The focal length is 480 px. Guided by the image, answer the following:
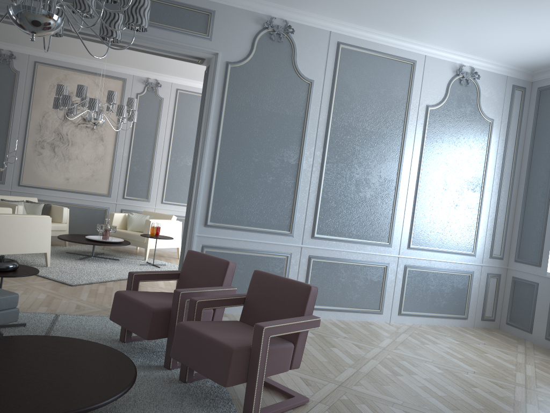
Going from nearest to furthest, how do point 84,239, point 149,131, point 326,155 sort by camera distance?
point 326,155 → point 84,239 → point 149,131

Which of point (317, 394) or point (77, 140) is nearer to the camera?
point (317, 394)

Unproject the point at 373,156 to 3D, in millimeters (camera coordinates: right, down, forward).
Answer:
(942, -397, 4575)

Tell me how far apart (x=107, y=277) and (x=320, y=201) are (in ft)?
7.84

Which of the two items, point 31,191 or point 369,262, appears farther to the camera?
point 31,191

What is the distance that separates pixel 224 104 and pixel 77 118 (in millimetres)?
3976

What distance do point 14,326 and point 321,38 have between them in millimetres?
3381

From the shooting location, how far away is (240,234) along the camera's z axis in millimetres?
4223

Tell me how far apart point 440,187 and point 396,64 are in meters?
1.30

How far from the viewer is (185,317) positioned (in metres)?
2.84

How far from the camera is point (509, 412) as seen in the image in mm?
2801

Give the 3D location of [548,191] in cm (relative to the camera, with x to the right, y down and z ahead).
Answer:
(270, -6, 471)

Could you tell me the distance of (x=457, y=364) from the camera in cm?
361

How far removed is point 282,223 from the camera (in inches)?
171

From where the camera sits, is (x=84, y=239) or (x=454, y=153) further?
(x=84, y=239)

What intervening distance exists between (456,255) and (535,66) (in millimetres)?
2084

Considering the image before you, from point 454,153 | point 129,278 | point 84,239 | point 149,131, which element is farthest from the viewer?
point 149,131

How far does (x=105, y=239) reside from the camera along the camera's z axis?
6050 mm

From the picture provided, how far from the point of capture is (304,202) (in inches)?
173

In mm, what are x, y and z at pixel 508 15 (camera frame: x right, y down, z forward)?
(1846, -1445, 3768)

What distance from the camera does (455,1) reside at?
3653mm

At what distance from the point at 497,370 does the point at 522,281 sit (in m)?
1.59

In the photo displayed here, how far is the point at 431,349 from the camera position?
12.9 feet
